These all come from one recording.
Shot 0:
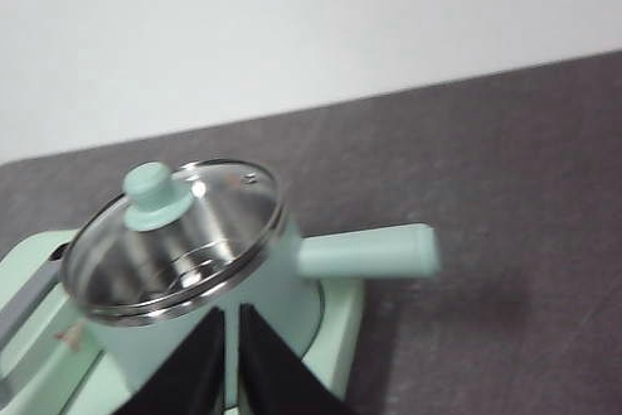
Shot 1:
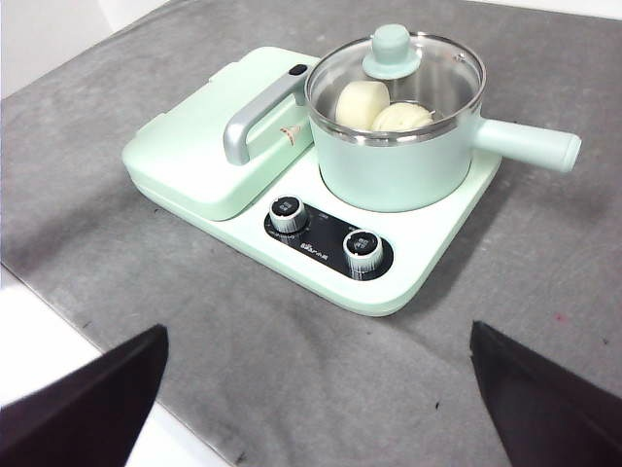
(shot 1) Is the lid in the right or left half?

right

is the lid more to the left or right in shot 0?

left

